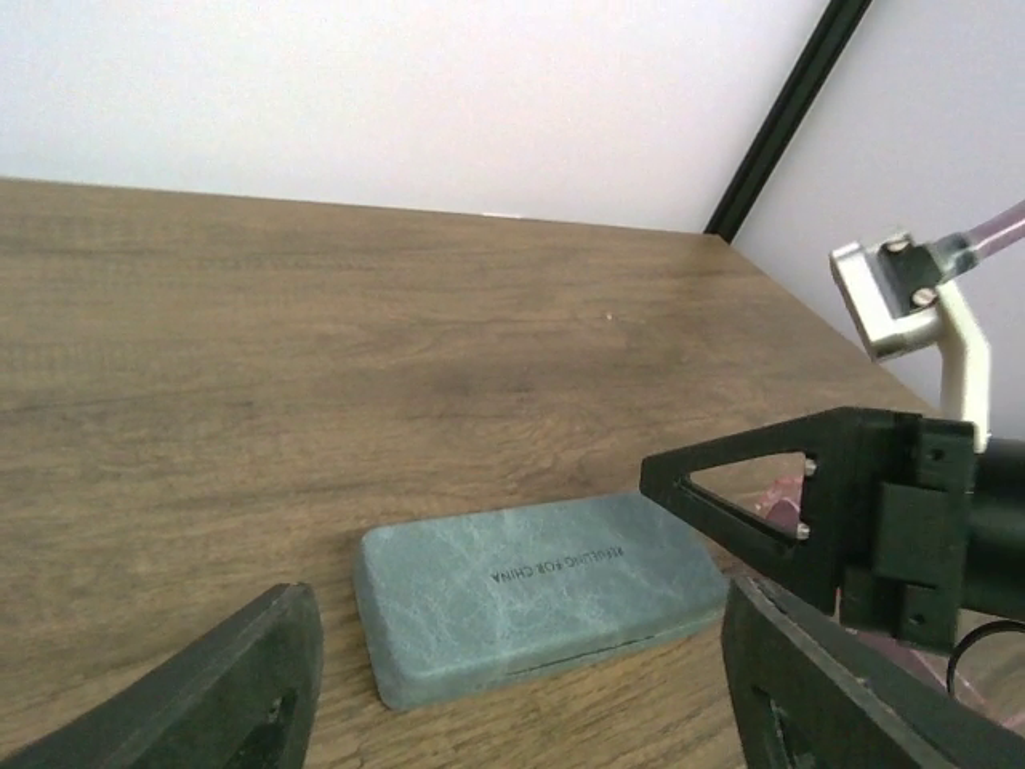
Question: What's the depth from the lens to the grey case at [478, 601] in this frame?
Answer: 238 millimeters

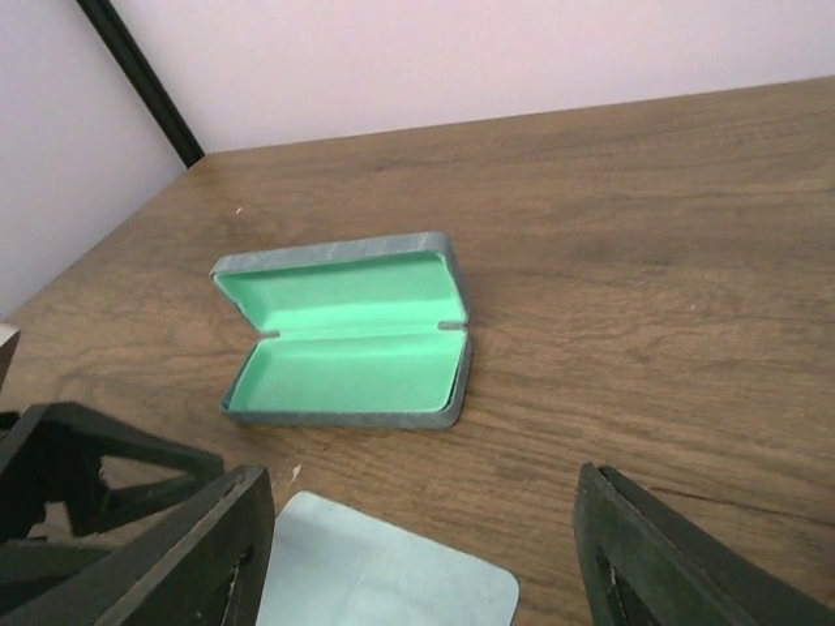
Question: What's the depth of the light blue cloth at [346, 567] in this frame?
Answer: 245 millimeters

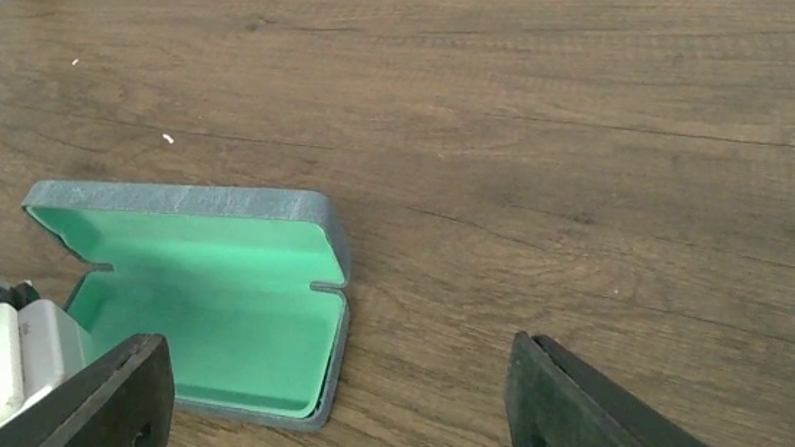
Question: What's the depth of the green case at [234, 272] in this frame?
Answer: 303 millimeters

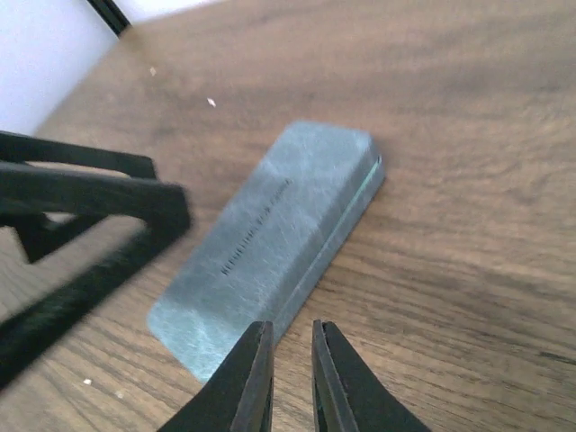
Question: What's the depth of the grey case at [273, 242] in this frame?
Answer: 188 millimeters

